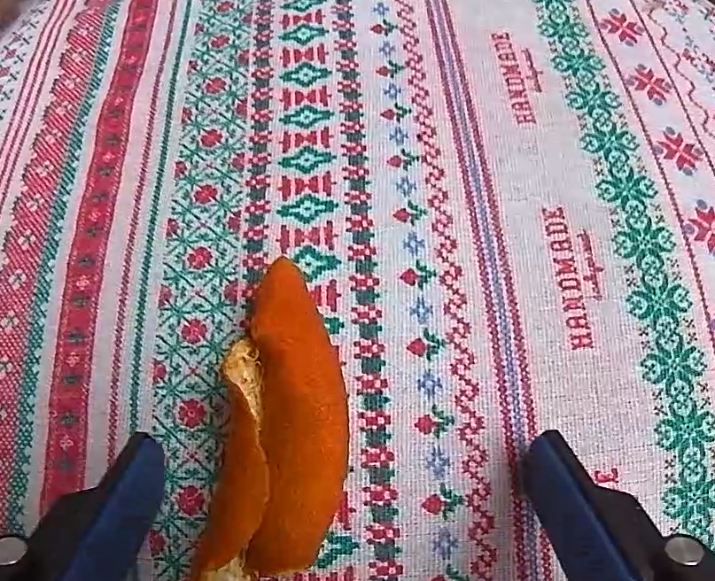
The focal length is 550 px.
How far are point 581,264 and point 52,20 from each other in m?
0.25

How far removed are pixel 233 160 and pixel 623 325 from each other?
0.12m

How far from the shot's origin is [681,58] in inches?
6.59

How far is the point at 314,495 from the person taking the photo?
10.8 centimetres

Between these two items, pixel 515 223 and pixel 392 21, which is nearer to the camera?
pixel 515 223

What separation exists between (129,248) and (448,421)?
10.5 centimetres

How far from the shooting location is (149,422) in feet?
0.43

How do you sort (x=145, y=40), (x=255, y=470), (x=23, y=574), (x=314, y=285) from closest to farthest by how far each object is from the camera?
(x=23, y=574), (x=255, y=470), (x=314, y=285), (x=145, y=40)

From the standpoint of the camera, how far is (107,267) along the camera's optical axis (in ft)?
0.50

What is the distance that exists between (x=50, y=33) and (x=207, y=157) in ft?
0.42

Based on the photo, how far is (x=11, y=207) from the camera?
0.545 ft

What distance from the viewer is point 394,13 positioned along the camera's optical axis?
0.600ft

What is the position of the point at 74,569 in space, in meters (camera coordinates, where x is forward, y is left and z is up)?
(0.068, 0.044, -0.043)

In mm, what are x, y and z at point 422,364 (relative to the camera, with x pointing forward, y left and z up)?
(133, -16, -18)

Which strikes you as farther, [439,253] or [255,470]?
[439,253]

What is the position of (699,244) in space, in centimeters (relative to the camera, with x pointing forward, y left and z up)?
(13.7, -10.0, 1.4)

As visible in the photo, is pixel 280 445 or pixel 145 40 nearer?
pixel 280 445

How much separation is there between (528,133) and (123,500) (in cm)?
14.7

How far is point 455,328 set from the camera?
5.39 inches

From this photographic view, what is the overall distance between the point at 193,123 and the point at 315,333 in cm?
9.4

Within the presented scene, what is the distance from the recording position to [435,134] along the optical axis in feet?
0.53

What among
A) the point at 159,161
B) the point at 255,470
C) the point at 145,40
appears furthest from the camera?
the point at 145,40

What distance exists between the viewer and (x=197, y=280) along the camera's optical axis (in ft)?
0.49
